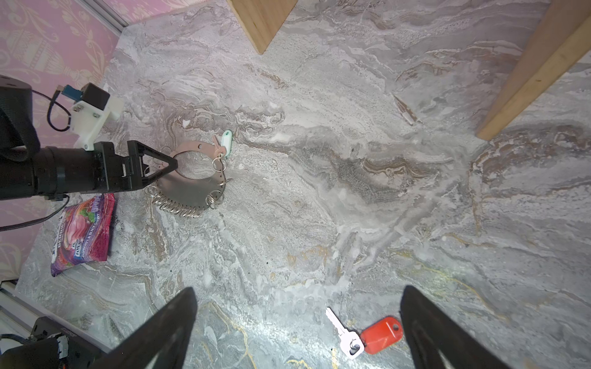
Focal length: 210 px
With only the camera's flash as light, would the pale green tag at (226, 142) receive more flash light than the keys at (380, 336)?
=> no
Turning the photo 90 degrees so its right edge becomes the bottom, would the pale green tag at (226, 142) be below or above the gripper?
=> above
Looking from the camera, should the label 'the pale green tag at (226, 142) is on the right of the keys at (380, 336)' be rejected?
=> yes
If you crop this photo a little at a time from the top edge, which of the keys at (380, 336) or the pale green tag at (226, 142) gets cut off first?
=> the pale green tag
